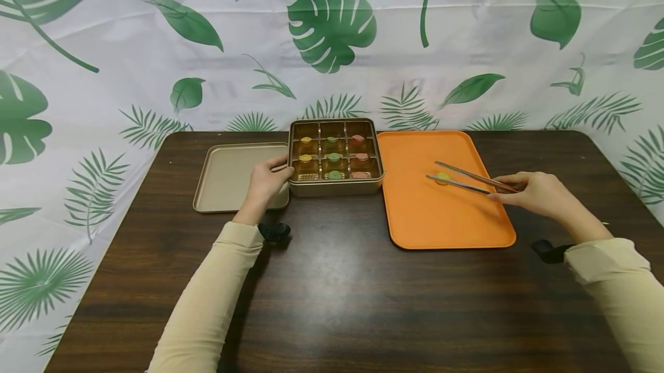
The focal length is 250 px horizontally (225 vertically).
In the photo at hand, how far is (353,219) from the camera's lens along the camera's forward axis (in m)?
0.471

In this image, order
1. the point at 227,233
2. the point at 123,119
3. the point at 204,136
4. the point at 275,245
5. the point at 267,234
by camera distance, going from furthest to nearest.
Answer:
1. the point at 204,136
2. the point at 123,119
3. the point at 275,245
4. the point at 267,234
5. the point at 227,233

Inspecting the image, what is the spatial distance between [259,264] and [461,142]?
1.668ft

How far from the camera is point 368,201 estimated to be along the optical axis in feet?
1.622

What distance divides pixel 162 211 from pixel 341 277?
36.8 centimetres

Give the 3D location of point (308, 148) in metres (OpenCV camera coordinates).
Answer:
(-0.047, -0.099, 0.565)

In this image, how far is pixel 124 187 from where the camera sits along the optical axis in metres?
0.525

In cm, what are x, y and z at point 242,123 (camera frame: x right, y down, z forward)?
(-20.8, -17.0, 59.4)

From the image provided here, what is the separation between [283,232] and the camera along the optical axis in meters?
0.401

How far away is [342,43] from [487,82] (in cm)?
30.6

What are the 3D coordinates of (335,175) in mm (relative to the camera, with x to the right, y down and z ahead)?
(12, -26, 510)

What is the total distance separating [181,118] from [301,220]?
403 millimetres

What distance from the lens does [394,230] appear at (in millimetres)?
448

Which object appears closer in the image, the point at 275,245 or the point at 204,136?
the point at 275,245

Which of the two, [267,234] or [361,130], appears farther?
[361,130]

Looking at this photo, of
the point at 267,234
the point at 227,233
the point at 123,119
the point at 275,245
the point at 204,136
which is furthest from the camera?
the point at 204,136

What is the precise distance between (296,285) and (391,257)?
0.169m

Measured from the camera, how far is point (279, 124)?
596mm

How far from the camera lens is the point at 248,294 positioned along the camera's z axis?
1.315ft

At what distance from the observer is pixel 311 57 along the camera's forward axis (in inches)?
18.06

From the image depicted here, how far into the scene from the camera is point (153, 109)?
537 millimetres

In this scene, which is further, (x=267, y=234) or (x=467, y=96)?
(x=467, y=96)

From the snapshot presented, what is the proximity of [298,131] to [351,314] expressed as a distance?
412mm
